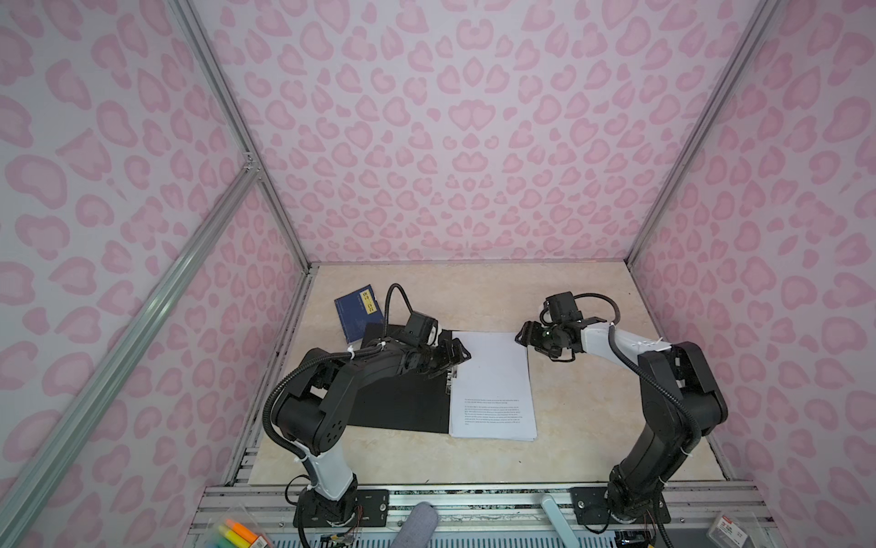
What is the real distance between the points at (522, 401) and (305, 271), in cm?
88.6
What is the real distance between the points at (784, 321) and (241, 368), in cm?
128.7
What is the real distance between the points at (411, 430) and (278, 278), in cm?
66.1
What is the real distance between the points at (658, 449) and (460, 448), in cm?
44.0
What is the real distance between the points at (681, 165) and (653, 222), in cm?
19.6
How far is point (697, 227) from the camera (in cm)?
95.1
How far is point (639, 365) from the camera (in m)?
0.521
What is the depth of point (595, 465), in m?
0.811
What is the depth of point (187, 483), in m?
0.728
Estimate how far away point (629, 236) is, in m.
1.191
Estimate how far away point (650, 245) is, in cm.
116.7
